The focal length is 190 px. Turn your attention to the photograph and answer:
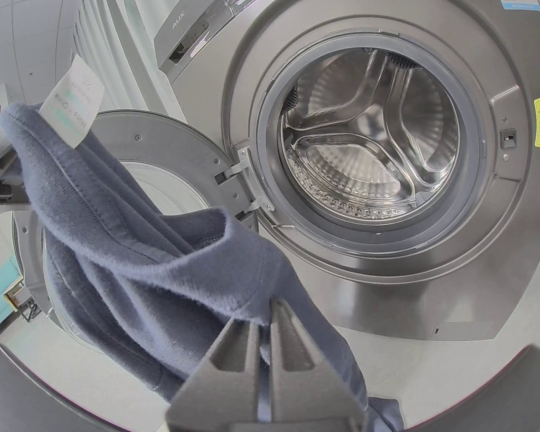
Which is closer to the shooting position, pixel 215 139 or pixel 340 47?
pixel 340 47

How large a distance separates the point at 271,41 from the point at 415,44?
178 mm

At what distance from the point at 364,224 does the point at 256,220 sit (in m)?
0.208

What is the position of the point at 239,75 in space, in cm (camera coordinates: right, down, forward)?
(-4.5, -21.7, 25.1)

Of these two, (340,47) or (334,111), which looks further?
(334,111)

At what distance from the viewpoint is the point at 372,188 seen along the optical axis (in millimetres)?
524

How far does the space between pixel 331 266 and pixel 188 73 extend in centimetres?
46.9

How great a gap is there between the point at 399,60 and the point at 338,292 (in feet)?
1.423

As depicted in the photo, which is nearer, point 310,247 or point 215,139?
point 215,139

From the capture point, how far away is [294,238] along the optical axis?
0.406 meters

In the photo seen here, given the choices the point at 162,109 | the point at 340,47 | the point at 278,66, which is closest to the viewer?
the point at 340,47

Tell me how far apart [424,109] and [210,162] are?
49.2 centimetres

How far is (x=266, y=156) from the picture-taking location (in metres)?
0.314

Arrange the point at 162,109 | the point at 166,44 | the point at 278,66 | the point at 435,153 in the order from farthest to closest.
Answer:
the point at 162,109 > the point at 435,153 > the point at 166,44 > the point at 278,66

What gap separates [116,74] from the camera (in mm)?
1008

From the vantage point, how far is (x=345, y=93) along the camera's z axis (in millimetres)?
426

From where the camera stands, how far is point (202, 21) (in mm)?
201

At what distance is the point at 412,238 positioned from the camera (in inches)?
10.08

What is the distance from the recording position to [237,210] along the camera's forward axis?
0.340 metres

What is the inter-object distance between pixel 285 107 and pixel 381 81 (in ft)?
0.953

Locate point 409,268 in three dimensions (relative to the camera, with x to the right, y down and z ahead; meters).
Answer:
(0.236, 0.093, 0.286)

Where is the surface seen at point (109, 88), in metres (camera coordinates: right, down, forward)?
(-1.452, -1.115, 1.179)

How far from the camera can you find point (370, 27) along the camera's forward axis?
13.8cm
